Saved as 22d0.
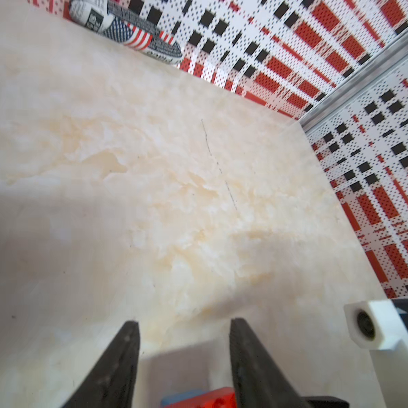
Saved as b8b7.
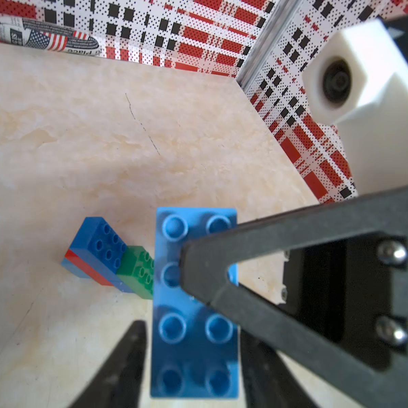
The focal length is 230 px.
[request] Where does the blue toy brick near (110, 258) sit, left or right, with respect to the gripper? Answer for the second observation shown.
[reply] left
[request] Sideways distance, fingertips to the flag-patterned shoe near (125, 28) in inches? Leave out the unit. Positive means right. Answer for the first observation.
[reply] -3.0
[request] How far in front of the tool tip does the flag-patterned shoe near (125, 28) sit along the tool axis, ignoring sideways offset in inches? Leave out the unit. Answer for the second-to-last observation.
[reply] 12.1
